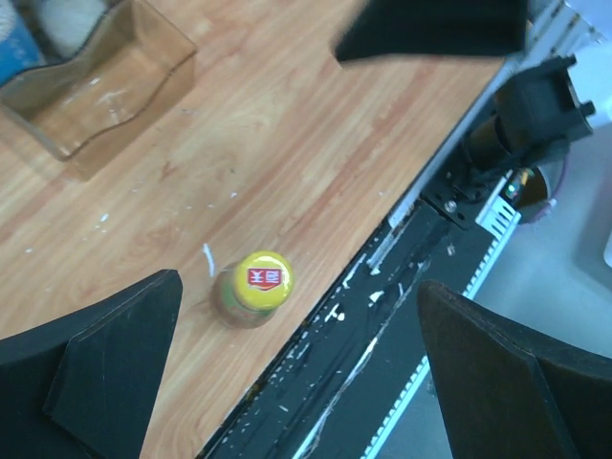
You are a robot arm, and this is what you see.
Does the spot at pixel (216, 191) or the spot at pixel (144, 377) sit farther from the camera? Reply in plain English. That's the spot at pixel (216, 191).
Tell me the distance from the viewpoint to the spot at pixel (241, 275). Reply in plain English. 0.221 m.
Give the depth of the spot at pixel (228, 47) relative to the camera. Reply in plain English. Roughly 0.463 m from the viewpoint.
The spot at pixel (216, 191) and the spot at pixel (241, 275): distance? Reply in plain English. I get 0.219 m.
